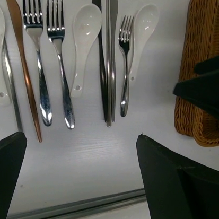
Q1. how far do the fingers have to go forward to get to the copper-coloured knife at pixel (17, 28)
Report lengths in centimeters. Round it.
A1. Around 19 cm to go.

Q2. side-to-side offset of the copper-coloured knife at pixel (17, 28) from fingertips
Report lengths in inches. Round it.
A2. About 4 in to the left.

